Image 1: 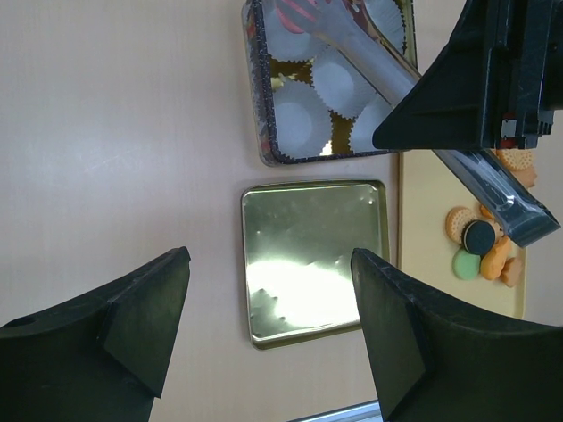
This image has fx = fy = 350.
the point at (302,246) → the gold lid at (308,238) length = 1cm
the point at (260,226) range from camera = 37cm
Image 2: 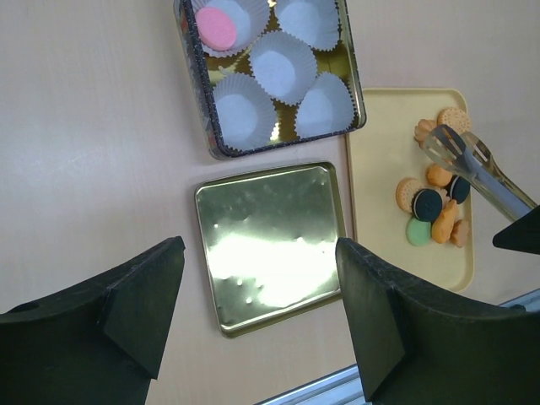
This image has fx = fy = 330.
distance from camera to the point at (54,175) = 30cm
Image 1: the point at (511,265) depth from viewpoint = 47cm
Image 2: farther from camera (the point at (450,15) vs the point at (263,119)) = The point at (450,15)
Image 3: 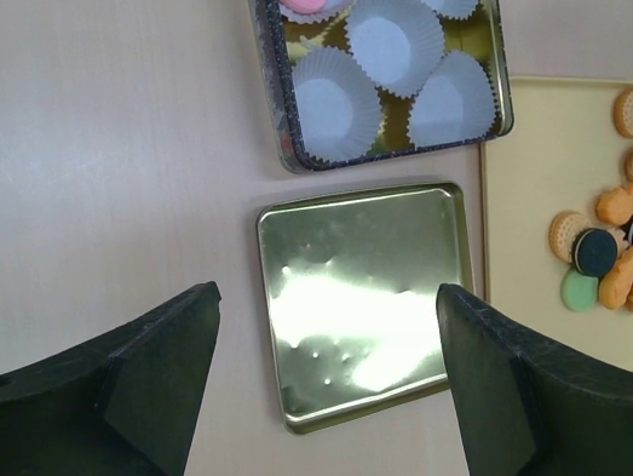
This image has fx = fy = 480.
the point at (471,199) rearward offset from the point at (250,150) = 6cm
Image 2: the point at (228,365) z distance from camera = 37cm
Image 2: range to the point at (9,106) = 28cm
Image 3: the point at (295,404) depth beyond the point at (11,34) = 7cm
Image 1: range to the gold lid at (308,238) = 39cm
